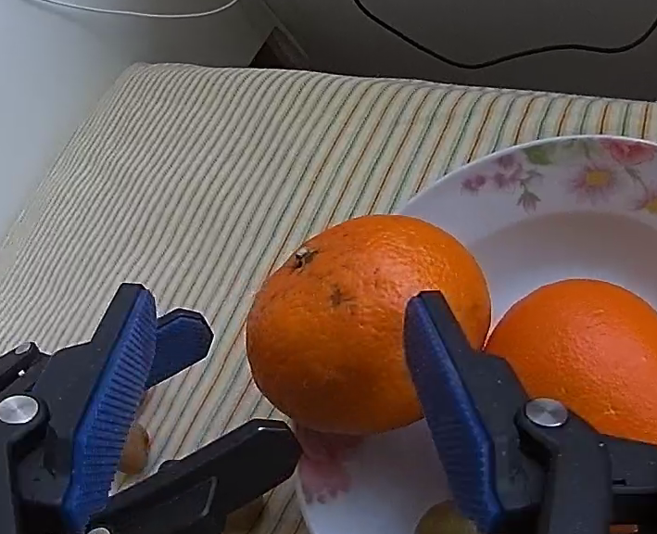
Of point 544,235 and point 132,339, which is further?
point 544,235

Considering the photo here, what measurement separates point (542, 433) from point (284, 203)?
23.3 cm

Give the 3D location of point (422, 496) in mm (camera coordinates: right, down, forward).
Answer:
(33, 80, 184)

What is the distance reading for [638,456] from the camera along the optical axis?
0.07 meters

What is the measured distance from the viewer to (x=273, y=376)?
0.506 feet

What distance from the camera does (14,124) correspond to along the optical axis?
1.389ft

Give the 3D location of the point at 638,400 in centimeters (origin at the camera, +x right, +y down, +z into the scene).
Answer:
(7.3, 3.5, 11.9)

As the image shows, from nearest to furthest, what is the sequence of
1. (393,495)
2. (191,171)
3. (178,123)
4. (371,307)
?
(371,307)
(393,495)
(191,171)
(178,123)

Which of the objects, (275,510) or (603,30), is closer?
(275,510)

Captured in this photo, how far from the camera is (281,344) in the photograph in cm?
15.1

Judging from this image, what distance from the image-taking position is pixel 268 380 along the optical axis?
0.16 meters

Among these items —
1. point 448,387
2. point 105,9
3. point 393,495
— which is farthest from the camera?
point 105,9

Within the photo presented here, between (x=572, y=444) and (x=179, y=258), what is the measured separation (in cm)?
27.5

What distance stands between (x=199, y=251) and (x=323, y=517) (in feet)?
0.58

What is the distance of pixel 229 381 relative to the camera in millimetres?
262

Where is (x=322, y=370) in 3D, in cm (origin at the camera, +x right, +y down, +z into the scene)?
(-0.1, 2.7, 14.6)

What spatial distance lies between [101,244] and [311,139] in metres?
0.16

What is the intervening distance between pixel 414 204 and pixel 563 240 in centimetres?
5.9

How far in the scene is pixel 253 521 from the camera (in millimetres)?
220

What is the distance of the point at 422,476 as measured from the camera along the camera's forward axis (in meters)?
0.19

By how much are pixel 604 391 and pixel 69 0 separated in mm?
495

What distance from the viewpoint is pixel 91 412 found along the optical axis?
0.08 metres

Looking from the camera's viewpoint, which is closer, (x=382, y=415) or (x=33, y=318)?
(x=382, y=415)
